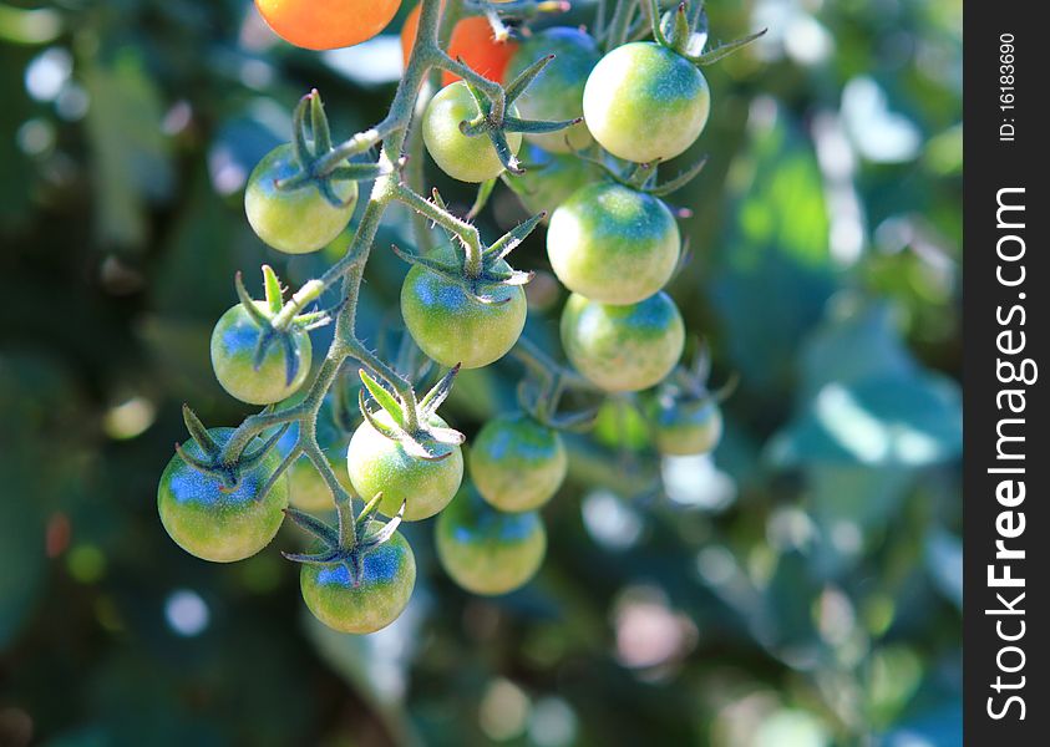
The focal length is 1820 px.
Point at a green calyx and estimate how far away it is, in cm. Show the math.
Position in the image: (481, 263)
Endpoints: (397, 255), (531, 273)
Size in the image = sqrt((531 - 397)^2 + (273 - 255)^2) = 135 px
Physical size ≈ 2.4 cm
Depth = focal length * physical size / size in the image = 1820 * 2.4 / 135 = 32.4 cm
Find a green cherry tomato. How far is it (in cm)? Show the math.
Position in the image: (613, 243)
Endpoints: (547, 233), (678, 254)
Size in the image = sqrt((678 - 547)^2 + (254 - 233)^2) = 133 px
Physical size ≈ 2.5 cm
Depth = focal length * physical size / size in the image = 1820 * 2.5 / 133 = 34.2 cm
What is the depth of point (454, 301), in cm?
32.1
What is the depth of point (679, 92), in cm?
33.5
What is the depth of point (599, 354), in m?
0.37
